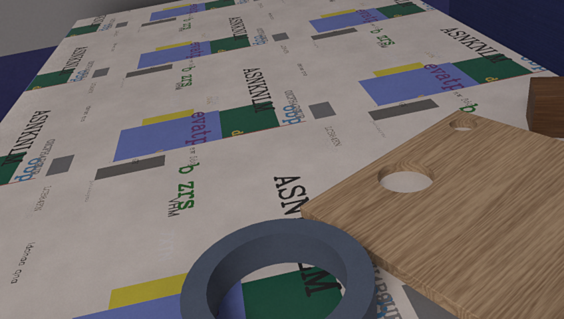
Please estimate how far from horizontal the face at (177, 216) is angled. 0°.
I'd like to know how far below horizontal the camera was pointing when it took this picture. 31°.
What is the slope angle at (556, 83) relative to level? 0°.
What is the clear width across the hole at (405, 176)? 4.0 cm.
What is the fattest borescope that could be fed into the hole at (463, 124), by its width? 2.1 cm.
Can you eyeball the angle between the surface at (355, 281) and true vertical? 90°.
